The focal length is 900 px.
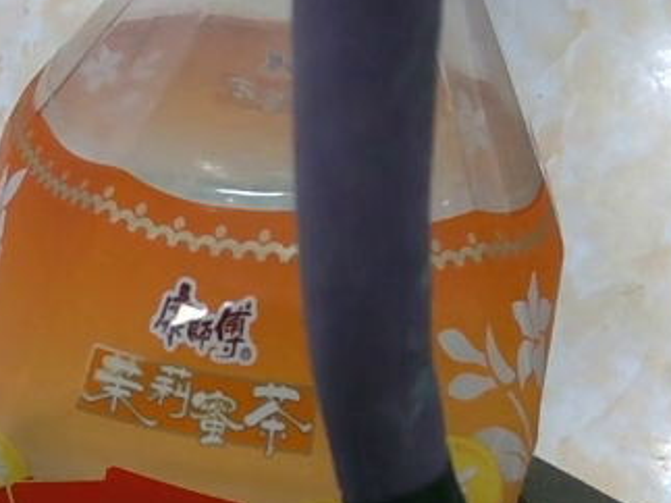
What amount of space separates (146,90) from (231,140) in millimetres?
11

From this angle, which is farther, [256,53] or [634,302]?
[634,302]

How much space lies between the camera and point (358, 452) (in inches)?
3.22

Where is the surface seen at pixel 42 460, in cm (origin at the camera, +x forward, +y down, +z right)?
(8.4, 2.0, -2.9)

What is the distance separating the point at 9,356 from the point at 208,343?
0.83 inches

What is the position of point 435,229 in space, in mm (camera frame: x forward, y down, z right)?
(87, -2, 9)

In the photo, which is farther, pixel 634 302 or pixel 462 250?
pixel 634 302

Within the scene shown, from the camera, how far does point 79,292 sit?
83 mm

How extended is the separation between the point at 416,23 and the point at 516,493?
5.2 cm

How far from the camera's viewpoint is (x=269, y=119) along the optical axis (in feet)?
0.28

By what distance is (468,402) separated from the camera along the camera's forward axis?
0.09m

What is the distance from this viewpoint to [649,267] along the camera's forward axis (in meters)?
0.27

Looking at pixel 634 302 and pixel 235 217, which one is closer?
pixel 235 217

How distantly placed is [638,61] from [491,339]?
21.6 cm

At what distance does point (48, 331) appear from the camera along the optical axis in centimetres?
8.4

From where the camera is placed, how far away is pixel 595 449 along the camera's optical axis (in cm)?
26.8

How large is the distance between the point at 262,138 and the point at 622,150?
0.21m

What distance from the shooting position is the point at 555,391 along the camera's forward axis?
0.27m

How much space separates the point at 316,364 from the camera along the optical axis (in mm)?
81

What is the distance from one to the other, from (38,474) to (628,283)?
0.22 meters

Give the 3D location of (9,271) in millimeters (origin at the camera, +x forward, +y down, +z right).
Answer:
(88, 2, -33)
